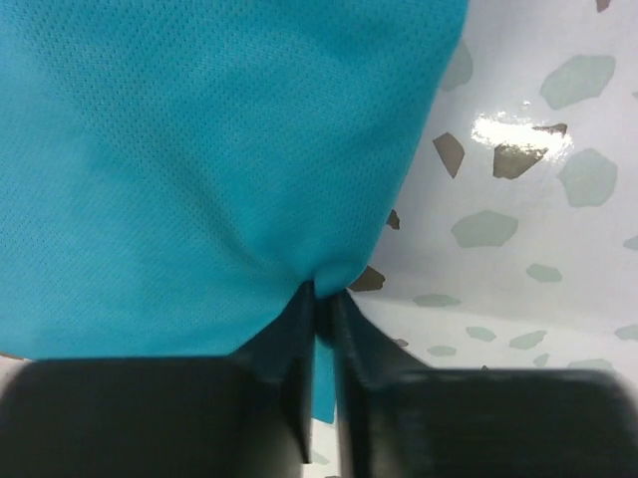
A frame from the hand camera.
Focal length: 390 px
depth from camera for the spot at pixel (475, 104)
10.3 centimetres.
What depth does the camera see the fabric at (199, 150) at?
11.7 centimetres.
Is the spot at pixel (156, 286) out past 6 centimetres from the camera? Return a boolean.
True
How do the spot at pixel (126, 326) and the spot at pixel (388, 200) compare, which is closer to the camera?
The spot at pixel (388, 200).
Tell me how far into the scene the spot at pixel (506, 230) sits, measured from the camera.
12.3 centimetres.
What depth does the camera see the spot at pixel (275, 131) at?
11.0 centimetres.
